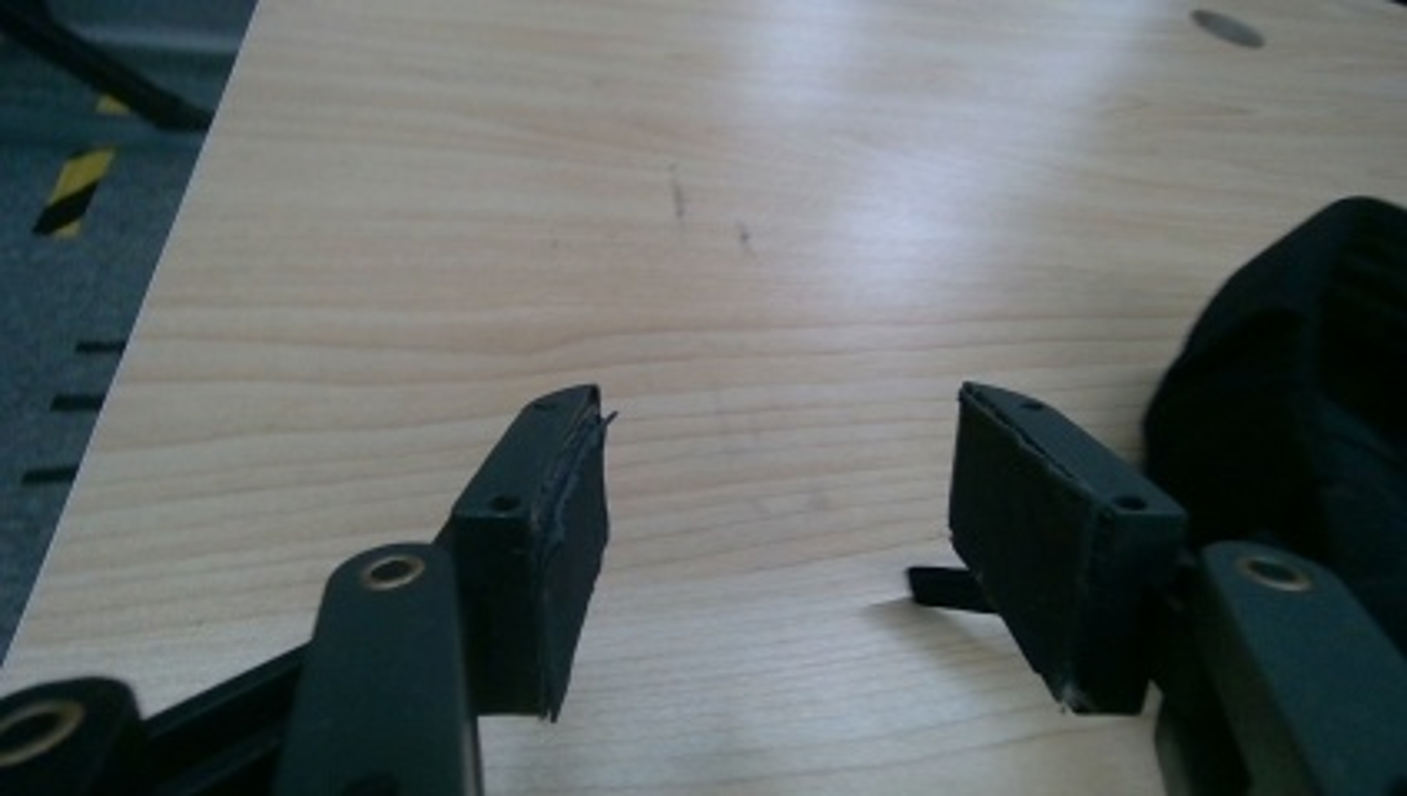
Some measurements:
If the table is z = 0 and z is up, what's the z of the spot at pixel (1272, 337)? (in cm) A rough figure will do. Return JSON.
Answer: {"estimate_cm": 5}
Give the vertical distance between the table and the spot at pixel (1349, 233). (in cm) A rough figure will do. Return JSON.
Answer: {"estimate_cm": 6}
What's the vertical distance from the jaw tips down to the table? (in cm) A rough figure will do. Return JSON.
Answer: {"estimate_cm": 7}
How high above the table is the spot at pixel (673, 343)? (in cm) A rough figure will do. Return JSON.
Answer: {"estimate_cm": 0}
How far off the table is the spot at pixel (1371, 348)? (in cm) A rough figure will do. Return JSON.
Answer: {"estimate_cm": 4}
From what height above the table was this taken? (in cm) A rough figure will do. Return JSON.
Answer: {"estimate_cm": 15}
